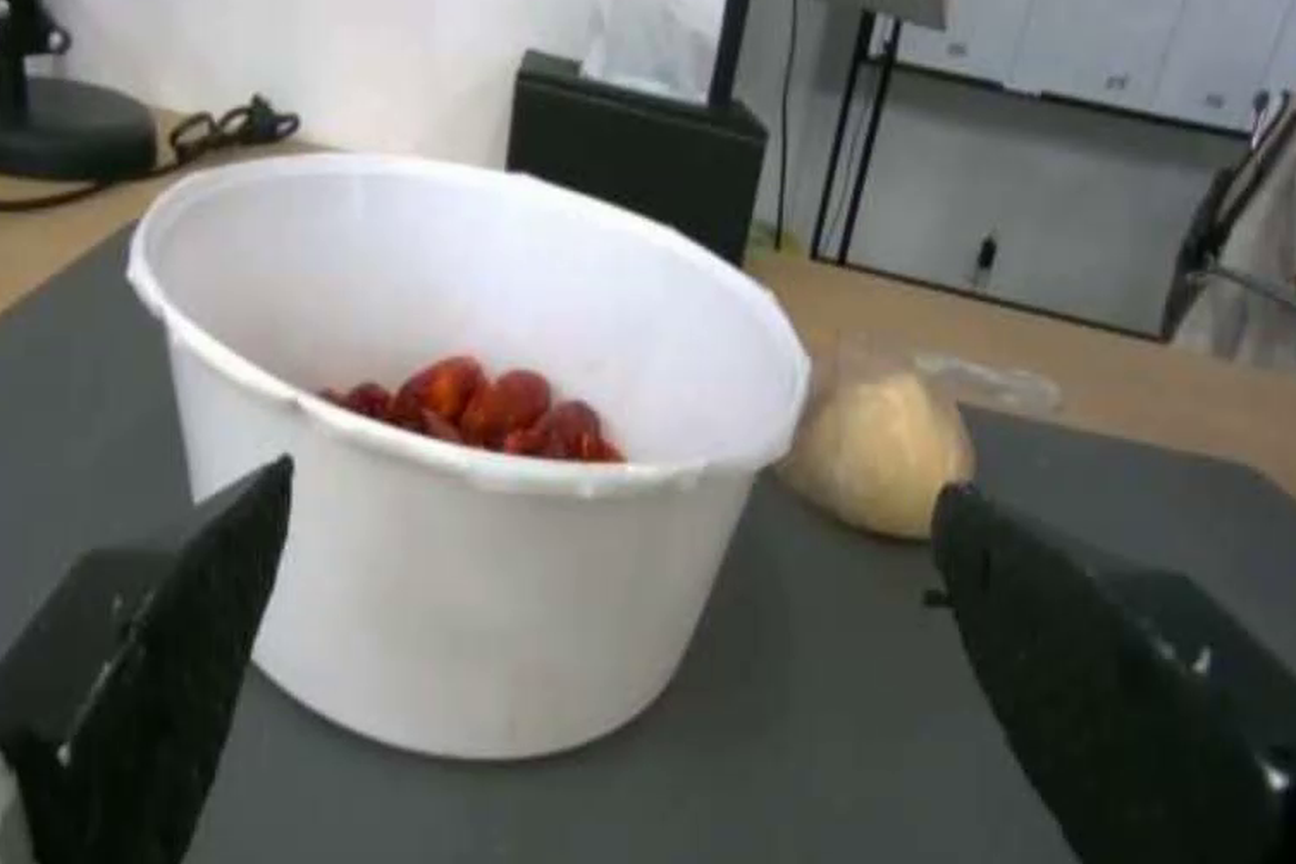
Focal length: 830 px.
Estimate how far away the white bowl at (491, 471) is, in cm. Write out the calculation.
Physical span ≈ 16.9 cm
Edges: (171, 362), (723, 551)
Apparent span = sqrt((723 - 171)^2 + (551 - 362)^2) = 583 px
Distance from the camera = focal length * physical span / apparent span = 830 * 16.9 / 583 = 24.1 cm
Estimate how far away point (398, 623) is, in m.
0.234
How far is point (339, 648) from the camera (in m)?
0.245
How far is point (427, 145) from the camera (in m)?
0.780
